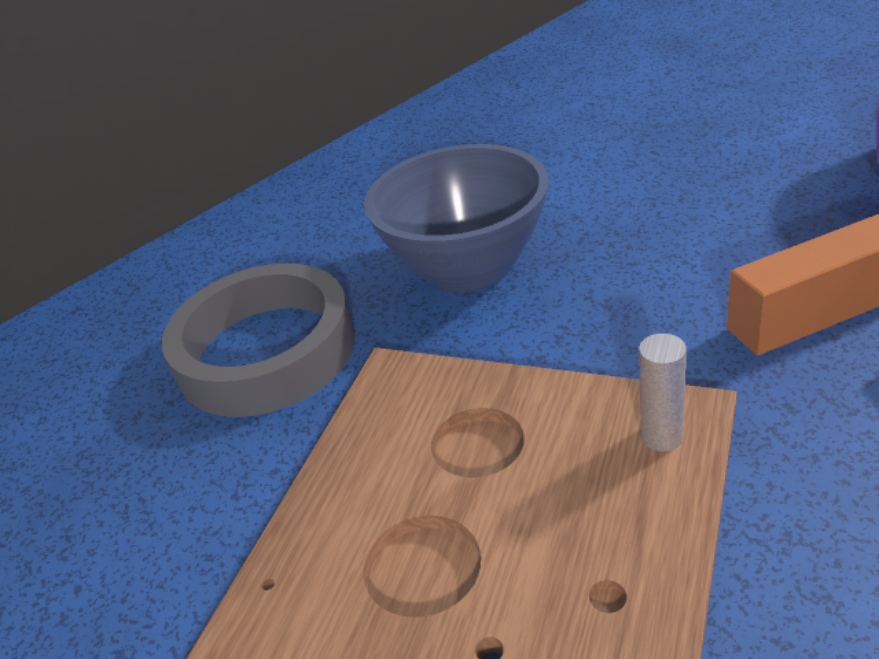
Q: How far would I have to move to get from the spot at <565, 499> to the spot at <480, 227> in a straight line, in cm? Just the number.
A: 21.2
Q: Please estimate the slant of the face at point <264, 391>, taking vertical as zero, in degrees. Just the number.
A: 0
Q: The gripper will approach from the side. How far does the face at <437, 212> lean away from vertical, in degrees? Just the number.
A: 29
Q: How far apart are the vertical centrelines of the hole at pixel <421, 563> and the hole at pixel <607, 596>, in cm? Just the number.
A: 7.0
